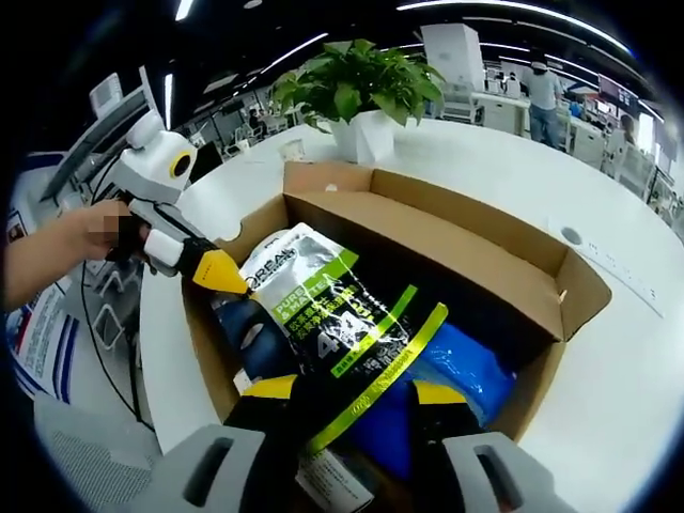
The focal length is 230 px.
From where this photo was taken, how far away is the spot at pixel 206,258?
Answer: ~146 mm
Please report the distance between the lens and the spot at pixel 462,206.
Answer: ~243 mm
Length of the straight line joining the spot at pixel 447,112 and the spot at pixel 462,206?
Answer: ~3106 mm
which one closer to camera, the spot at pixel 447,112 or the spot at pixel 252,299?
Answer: the spot at pixel 252,299
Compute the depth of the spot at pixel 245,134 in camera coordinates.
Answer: ~4388 mm
